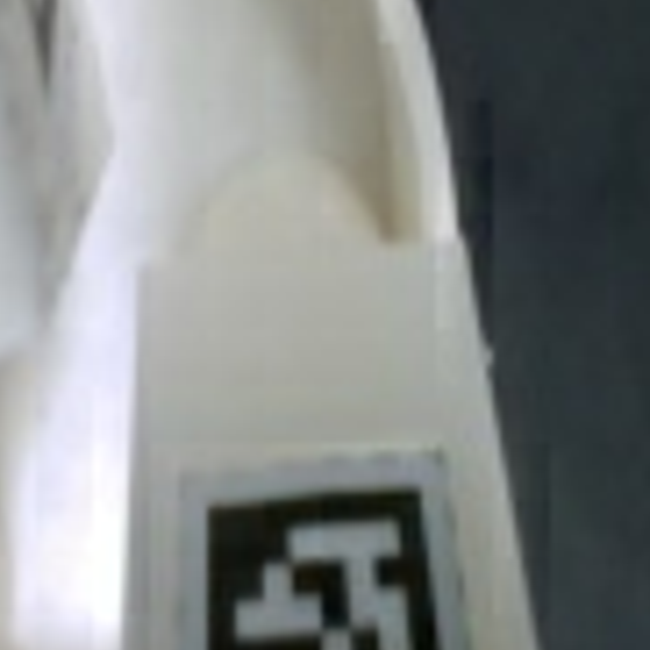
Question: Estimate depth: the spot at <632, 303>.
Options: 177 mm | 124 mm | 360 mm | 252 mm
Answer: 177 mm

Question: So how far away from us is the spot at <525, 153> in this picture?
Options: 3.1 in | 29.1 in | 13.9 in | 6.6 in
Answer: 6.6 in

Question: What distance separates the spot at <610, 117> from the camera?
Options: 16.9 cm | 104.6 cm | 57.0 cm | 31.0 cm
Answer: 16.9 cm

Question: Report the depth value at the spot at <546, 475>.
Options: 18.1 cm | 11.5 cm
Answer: 18.1 cm

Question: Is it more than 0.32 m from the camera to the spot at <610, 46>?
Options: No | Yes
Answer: No

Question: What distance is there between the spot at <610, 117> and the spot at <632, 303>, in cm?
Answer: 1.8 cm.

